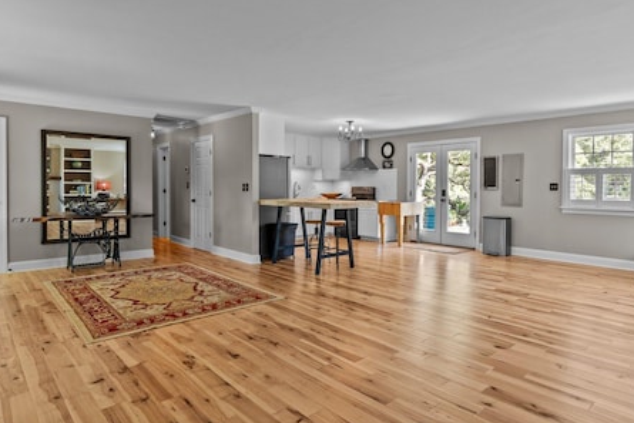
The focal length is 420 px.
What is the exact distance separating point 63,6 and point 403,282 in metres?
4.03

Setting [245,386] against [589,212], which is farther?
[589,212]

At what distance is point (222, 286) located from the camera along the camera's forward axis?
15.9ft

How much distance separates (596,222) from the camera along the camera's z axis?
5.61 metres

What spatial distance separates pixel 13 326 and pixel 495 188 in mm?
6535

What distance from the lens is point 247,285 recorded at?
4.91 meters

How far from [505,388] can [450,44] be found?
8.36ft

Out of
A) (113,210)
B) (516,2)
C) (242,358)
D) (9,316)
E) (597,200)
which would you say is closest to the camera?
(516,2)

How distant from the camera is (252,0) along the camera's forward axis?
8.53 ft

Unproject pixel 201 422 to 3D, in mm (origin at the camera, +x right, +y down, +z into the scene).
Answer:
(-543, 1020, 2150)

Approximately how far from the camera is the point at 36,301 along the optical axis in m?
4.47

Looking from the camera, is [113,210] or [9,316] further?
[113,210]

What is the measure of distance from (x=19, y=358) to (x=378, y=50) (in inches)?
134

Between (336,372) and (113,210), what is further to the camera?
(113,210)

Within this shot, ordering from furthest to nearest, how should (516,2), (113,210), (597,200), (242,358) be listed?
(113,210)
(597,200)
(242,358)
(516,2)

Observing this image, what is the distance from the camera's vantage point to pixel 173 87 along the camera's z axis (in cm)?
507

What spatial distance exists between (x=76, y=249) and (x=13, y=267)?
0.68 metres

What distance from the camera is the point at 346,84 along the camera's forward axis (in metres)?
4.67

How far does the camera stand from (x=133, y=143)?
6.73 metres

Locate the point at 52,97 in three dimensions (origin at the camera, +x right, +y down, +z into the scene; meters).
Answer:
(-3.43, -1.52, 5.89)

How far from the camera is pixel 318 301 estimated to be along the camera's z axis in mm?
4203

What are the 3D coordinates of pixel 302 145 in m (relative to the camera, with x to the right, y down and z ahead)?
(-0.27, -1.45, 9.17)

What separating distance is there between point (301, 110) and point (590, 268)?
4787 mm
